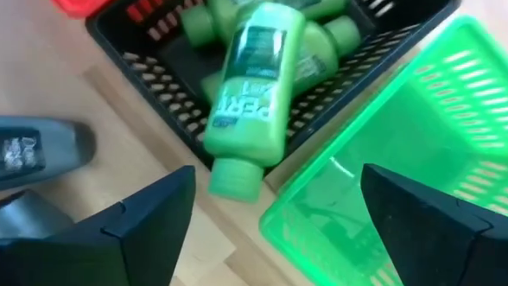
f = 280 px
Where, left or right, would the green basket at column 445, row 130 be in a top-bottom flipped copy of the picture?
Right

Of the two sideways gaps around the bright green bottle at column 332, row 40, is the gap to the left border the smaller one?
No

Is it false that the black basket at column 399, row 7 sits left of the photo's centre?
Yes

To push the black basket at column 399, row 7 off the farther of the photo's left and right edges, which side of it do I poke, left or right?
Right

